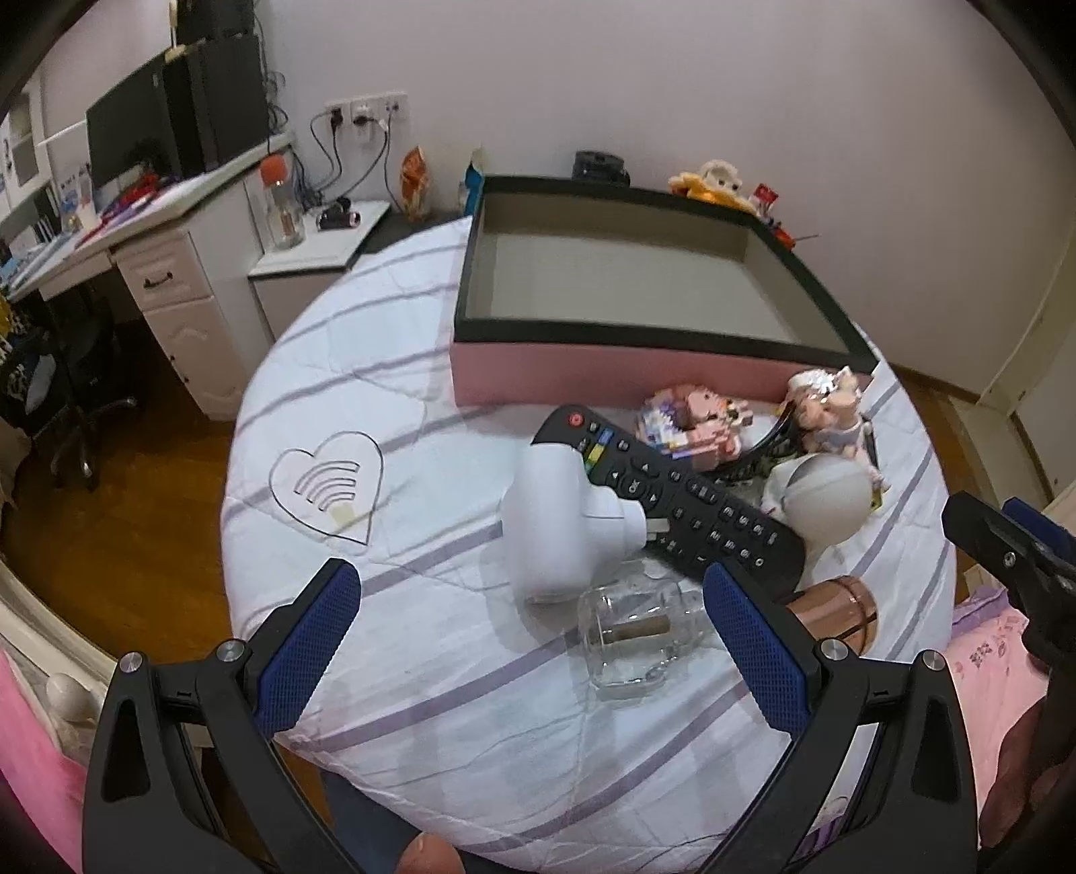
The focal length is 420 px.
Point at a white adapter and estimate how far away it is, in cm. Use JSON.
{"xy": [569, 532], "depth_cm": 14.3}
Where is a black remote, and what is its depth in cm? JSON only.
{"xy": [711, 526], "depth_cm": 17.7}
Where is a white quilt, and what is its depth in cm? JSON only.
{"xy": [457, 705], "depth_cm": 13.8}
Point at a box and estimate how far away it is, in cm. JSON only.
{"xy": [599, 296], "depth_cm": 30.1}
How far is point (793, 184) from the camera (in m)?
0.92
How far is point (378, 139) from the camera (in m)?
0.88
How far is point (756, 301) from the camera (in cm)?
32.7
